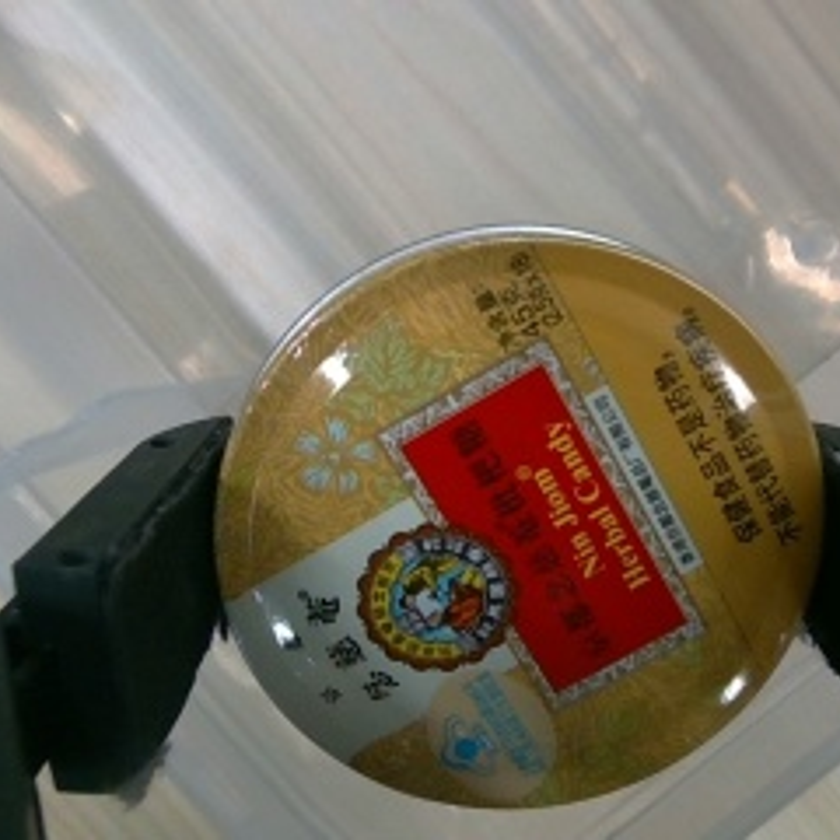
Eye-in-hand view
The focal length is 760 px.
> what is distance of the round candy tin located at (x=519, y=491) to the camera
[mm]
73
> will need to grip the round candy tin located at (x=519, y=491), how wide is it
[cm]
6.0
